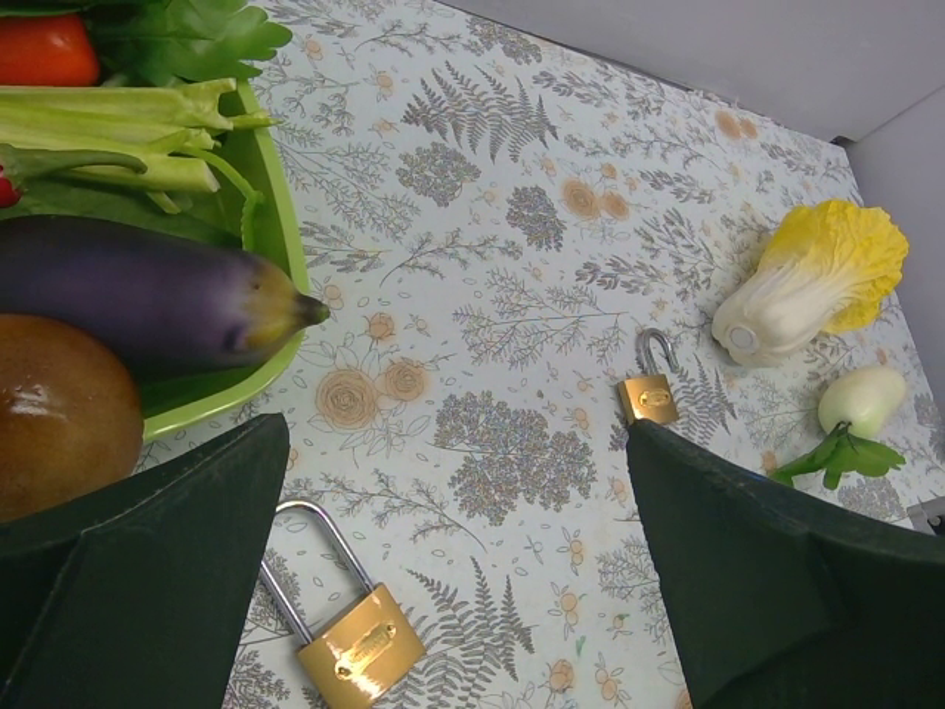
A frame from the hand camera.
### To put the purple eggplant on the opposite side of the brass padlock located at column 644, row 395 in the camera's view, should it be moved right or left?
Right

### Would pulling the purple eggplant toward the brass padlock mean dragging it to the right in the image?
Yes

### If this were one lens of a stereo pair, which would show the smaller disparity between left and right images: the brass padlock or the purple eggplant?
The brass padlock

